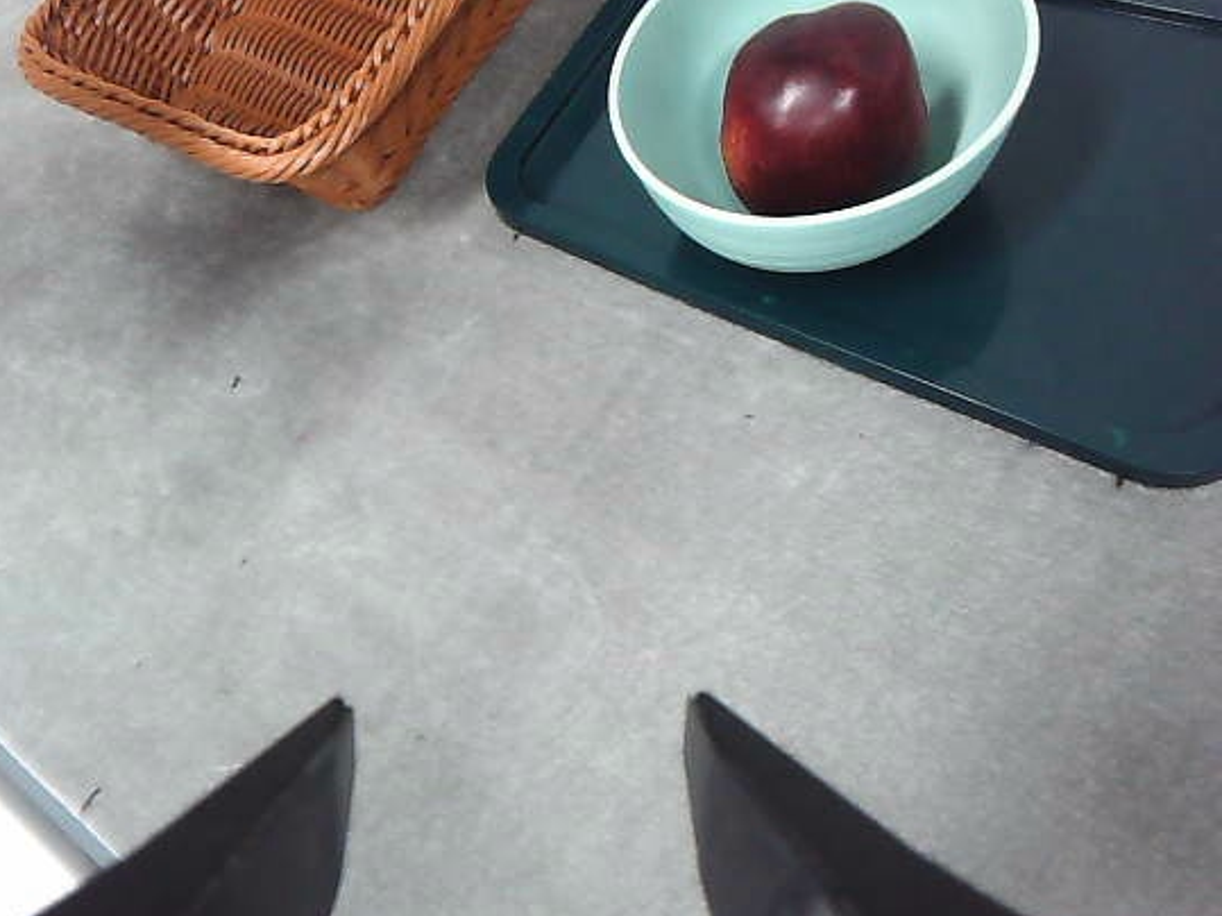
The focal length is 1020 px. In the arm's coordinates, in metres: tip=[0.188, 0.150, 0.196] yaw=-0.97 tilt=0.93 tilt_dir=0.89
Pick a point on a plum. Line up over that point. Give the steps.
Plum: pixel (826, 109)
Where the gripper would land: (750, 907)
Offset right in the image ≈ 0.052 m
Offset up in the image ≈ 0.202 m
Image right, in the arm's axes = (cos(yaw), sin(yaw)) = (cos(-0.97), sin(-0.97)) = (0.565, -0.825)
Image up, in the arm's axes = (-sin(yaw), cos(yaw)) = (0.825, 0.565)
Move = offset right · image right + offset up · image up = 0.052 · (0.565, -0.825) + 0.202 · (0.825, 0.565) = (0.196, 0.071) m
New position = tip + move = (0.188, 0.150) + (0.196, 0.071) = (0.384, 0.221) m
Length of the move = √(0.196² + 0.071²) = 0.208 m
Lined up before the move (within 0.02 m)? 0.208 ≥ 0.02, so no
